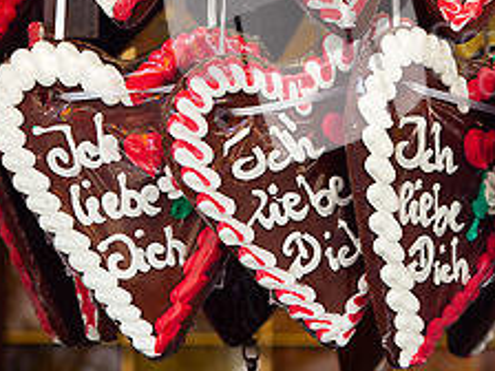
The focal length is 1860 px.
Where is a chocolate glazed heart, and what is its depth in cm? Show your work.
Position in the image: (423, 186)
Edges: (414, 27), (432, 350)
Size in the image = sqrt((432 - 414)^2 + (350 - 27)^2) = 324 px
Actual size: about 15.5 cm
Depth = focal length * actual size / size in the image = 1860 * 15.5 / 324 = 89.0 cm
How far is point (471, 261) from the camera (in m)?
0.929
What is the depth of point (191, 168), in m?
0.863
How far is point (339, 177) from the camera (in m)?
0.893
